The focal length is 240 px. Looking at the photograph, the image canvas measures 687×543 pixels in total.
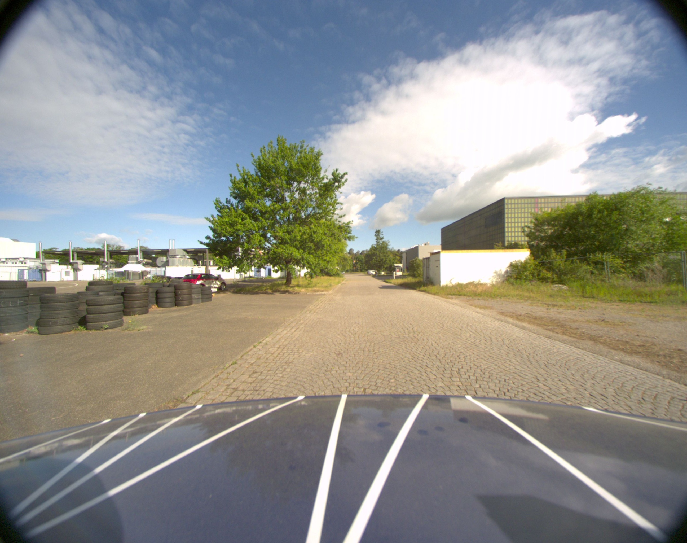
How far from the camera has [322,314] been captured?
30.7ft

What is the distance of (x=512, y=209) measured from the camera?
3022 centimetres

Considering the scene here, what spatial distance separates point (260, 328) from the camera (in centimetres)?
698

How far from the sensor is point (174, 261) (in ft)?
170

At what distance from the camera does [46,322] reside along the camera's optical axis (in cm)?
563

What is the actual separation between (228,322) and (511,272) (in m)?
17.8

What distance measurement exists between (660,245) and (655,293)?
6.84m

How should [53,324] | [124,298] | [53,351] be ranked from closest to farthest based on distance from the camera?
[53,351], [53,324], [124,298]

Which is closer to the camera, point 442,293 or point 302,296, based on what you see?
point 442,293

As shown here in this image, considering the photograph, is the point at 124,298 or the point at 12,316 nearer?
the point at 12,316

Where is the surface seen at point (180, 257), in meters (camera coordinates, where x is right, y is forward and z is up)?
(-35.83, 52.60, 3.57)

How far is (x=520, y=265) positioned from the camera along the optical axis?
54.1 ft

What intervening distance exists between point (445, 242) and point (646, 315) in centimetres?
4557

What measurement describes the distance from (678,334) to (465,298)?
23.5 ft

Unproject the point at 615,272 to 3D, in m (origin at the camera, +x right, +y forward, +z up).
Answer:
(17.55, 15.64, 0.13)

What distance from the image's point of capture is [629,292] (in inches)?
436

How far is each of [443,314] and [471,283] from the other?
9.80m

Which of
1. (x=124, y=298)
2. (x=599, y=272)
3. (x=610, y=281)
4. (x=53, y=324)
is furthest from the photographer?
(x=599, y=272)

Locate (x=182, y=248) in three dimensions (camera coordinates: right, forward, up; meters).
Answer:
(-36.80, 54.67, 5.72)

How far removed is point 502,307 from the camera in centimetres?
959

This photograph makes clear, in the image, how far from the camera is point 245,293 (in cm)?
1757

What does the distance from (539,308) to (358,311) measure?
688 centimetres

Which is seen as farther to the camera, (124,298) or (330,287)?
(330,287)
